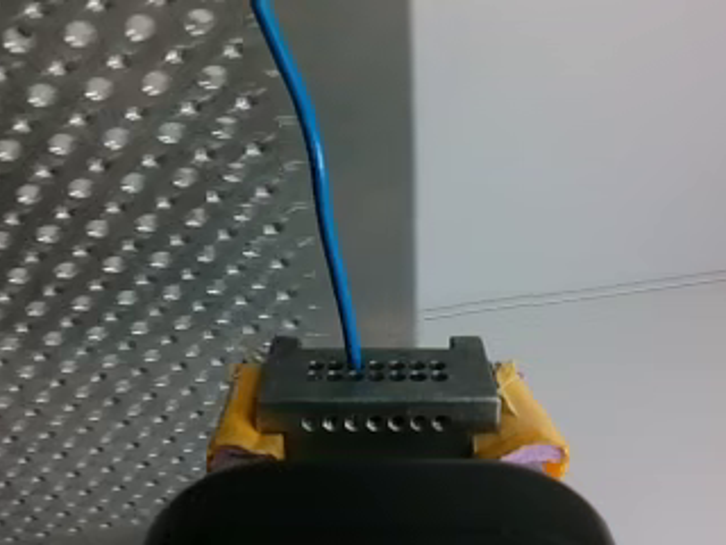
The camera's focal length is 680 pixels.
- camera-to-spot at pixel (309,216) distance (inches): 11.5
- Euclidean distance the spot at pixel (37,55) to the spot at pixel (357,57) (inches): 4.3
- spatial distance the spot at pixel (339,78) to the spot at pixel (123,357) (inches): 7.0
- the spot at pixel (123,357) compared to the spot at pixel (357,57), nearer: spot at pixel (357,57)
